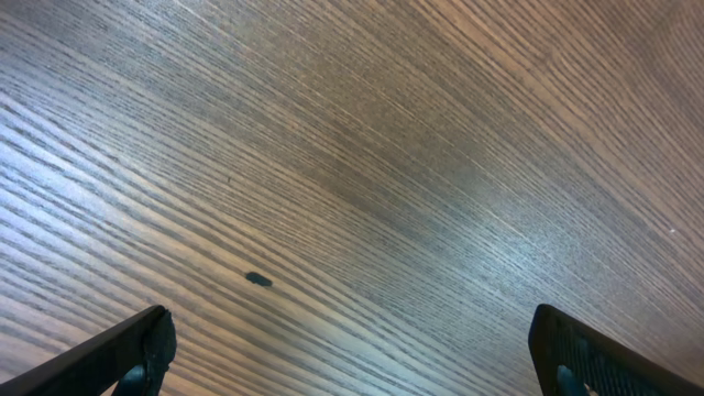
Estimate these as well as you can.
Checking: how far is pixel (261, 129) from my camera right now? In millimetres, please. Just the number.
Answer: 150
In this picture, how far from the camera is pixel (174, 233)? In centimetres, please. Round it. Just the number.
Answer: 16
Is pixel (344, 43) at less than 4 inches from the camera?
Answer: No
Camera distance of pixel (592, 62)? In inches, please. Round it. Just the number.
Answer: 6
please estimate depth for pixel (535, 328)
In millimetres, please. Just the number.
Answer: 94
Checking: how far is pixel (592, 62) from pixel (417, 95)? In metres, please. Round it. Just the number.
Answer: 0.08
